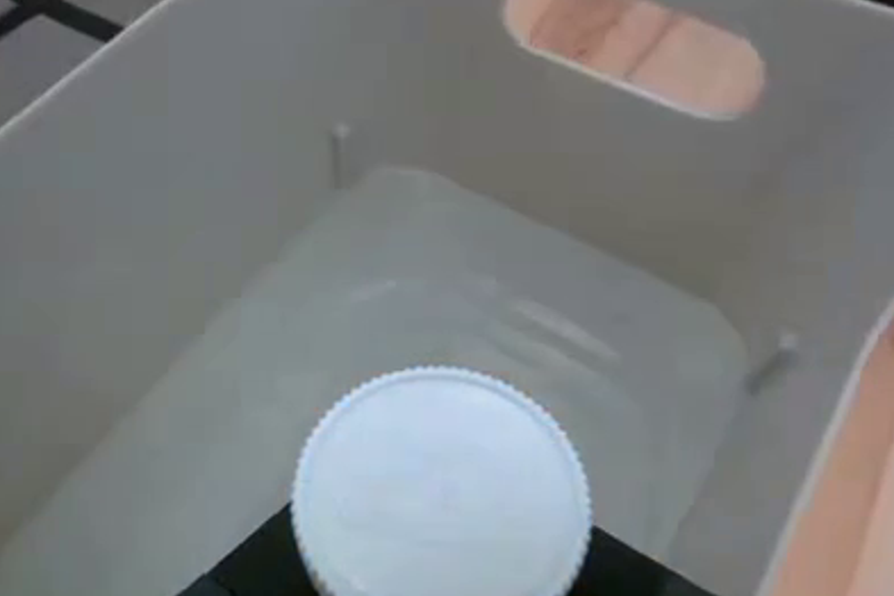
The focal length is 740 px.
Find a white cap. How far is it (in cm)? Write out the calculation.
Location: (444, 506)
Edges: (302, 549), (586, 478)
Span in pixels = √((586 − 302)² + (549 − 478)²) = 293 px
True span ≈ 2.9 cm
Depth = focal length × true span ÷ span in pixels = 740 × 2.9 ÷ 293 = 7.3 cm
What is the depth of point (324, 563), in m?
0.069
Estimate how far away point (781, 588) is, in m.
0.170
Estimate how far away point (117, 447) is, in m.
0.178
